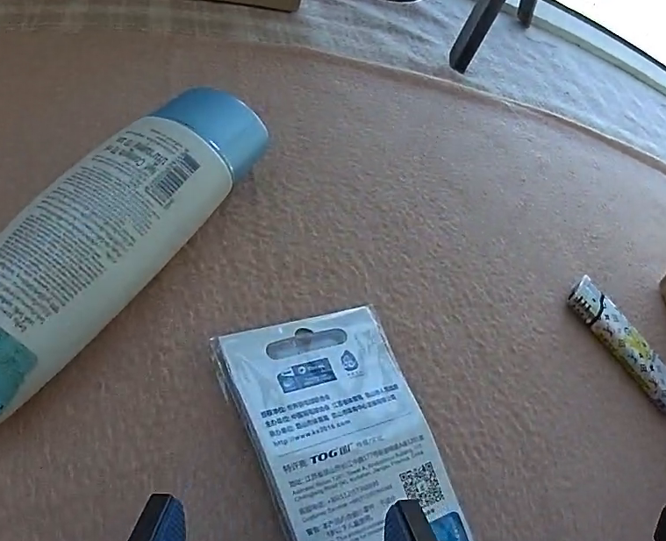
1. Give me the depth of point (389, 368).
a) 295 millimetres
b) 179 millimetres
b) 179 millimetres
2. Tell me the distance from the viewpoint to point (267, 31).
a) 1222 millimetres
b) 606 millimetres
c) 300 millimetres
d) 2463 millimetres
c) 300 millimetres
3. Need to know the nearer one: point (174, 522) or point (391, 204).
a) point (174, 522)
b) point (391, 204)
a) point (174, 522)
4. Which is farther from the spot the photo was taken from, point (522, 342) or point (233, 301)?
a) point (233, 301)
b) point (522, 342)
b) point (522, 342)
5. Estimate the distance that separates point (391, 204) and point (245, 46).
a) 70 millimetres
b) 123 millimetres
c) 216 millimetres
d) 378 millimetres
b) 123 millimetres
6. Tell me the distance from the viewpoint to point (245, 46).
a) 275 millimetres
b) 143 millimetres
a) 275 millimetres
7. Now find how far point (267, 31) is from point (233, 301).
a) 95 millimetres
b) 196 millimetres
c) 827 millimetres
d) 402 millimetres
b) 196 millimetres
